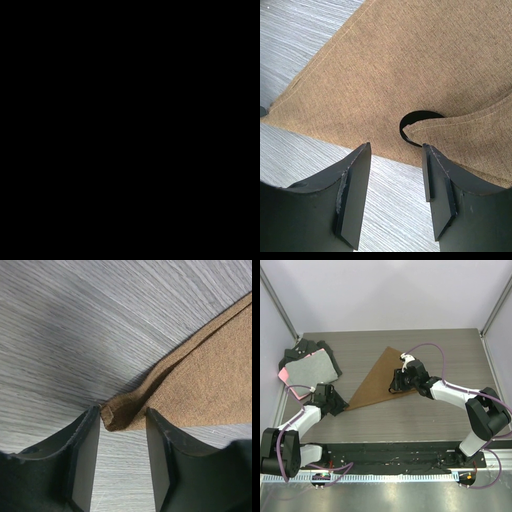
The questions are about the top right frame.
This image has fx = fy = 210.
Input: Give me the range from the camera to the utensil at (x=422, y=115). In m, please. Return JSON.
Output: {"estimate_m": 0.204}
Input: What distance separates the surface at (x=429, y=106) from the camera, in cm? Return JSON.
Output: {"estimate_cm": 21.5}
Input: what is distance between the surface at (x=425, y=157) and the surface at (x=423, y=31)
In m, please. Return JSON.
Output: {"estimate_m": 0.141}
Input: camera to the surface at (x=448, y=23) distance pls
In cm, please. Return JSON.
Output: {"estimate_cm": 20.3}
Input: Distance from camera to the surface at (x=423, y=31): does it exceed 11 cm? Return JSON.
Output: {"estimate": true}
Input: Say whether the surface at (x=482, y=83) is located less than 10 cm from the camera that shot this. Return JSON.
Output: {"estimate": false}
